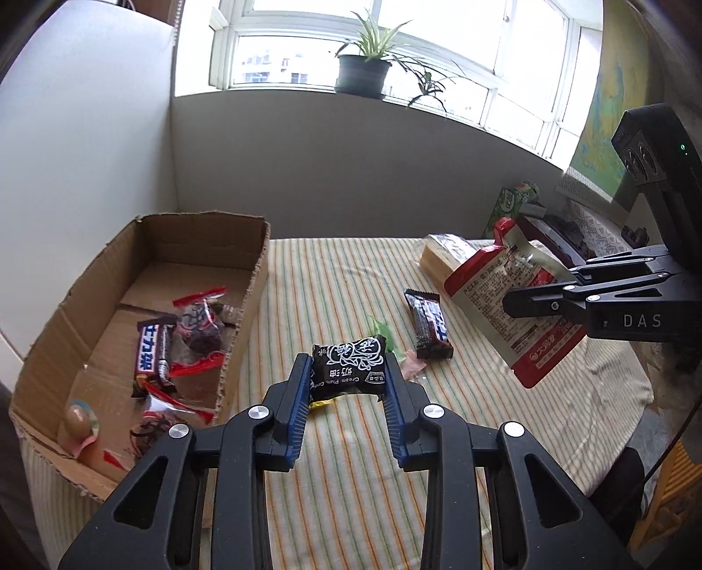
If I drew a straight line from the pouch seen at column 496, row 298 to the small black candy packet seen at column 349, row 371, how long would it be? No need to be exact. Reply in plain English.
Looks like 12 cm.
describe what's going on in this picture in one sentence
A black two-jaw gripper holds a small black wrapped packet over a cloth-covered table, with a cardboard box of snacks on the left and another gripper holding a red and white pouch on the right.
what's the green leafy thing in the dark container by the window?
a potted plant
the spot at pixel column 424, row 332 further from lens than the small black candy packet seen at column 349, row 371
yes
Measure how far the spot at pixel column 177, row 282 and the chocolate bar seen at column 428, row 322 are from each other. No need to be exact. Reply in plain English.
Roughly 26 cm in a straight line.
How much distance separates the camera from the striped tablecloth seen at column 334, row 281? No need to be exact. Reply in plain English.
I'd estimate 29 cm.
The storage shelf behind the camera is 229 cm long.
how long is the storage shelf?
The storage shelf is 229 cm long.
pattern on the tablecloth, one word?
striped
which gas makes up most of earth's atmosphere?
nitrogen
